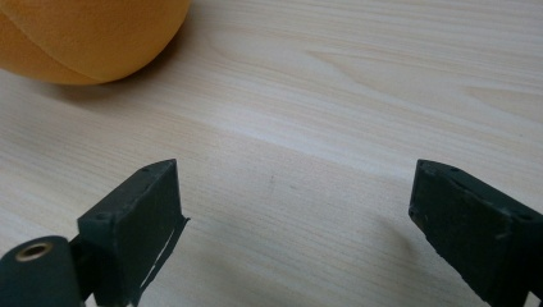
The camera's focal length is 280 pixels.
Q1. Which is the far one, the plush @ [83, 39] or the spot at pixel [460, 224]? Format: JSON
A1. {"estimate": "plush @ [83, 39]"}

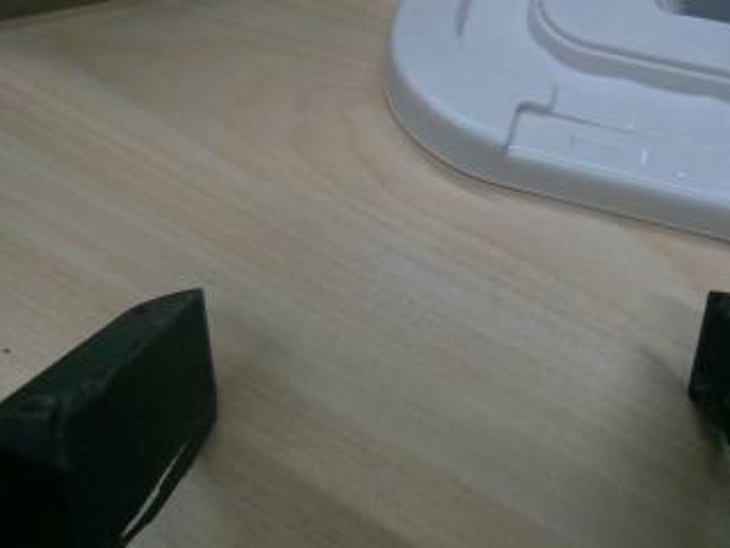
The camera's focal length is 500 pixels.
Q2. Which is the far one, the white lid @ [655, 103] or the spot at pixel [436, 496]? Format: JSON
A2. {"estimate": "white lid @ [655, 103]"}

